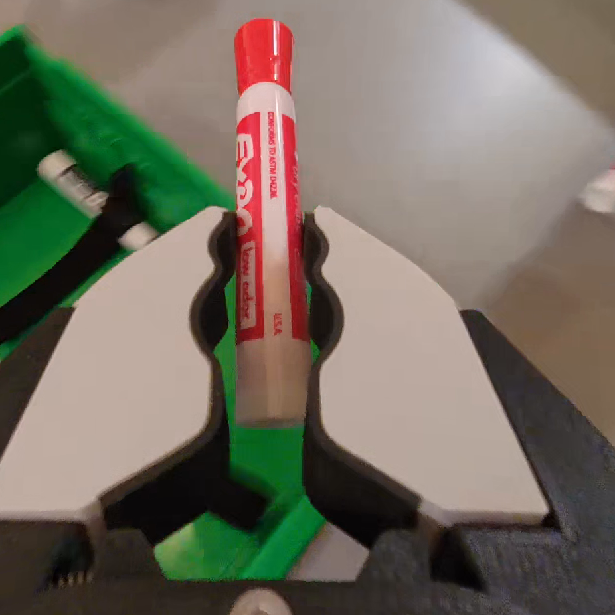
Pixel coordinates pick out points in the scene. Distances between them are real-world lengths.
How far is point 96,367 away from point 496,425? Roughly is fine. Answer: Around 0.06 m.
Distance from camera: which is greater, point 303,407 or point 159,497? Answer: Point 303,407.
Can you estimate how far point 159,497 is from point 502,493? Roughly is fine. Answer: Around 0.04 m.
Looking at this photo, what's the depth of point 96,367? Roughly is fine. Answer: Around 0.08 m.
